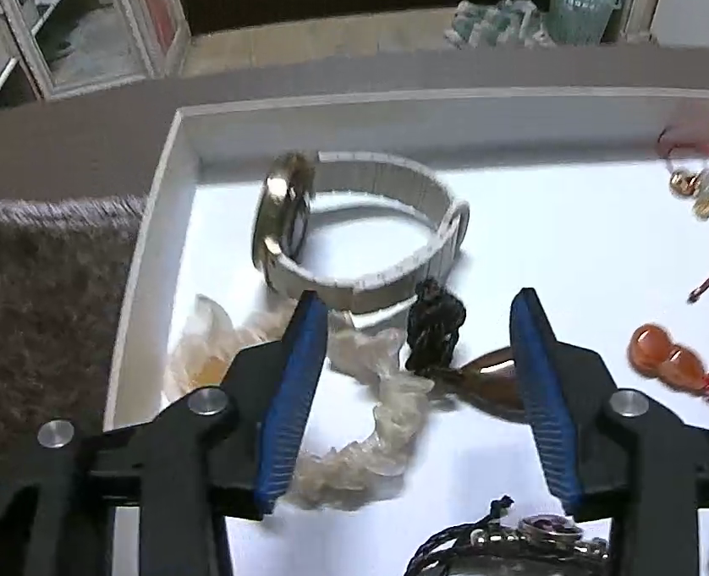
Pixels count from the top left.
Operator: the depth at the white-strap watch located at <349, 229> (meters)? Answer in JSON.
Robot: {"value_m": 0.209}
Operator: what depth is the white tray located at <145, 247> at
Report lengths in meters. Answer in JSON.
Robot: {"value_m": 0.173}
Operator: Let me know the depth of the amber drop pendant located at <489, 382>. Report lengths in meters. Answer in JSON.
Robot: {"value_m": 0.165}
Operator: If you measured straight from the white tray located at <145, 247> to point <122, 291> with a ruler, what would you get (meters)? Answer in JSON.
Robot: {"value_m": 0.040}
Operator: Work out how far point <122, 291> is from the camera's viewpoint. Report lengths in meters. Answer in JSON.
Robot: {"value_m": 0.201}
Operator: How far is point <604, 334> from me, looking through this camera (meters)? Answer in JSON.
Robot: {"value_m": 0.178}
